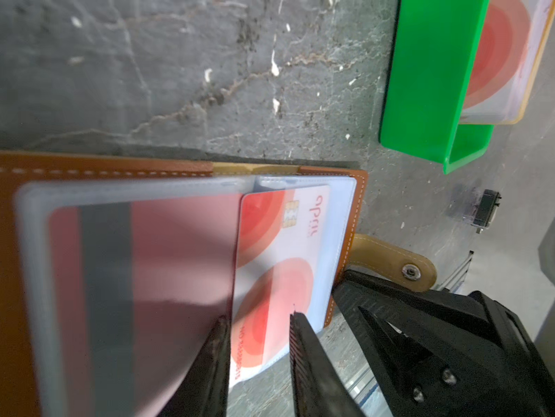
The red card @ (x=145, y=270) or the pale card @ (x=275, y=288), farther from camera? The pale card.
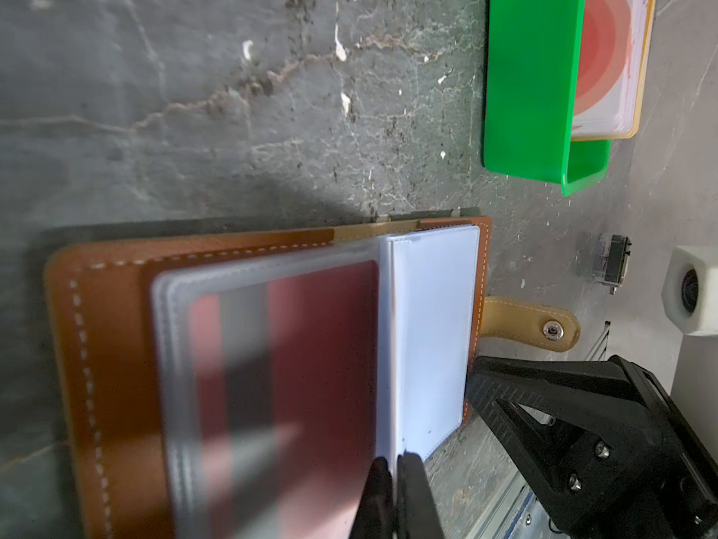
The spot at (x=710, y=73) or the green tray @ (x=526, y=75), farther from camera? The spot at (x=710, y=73).
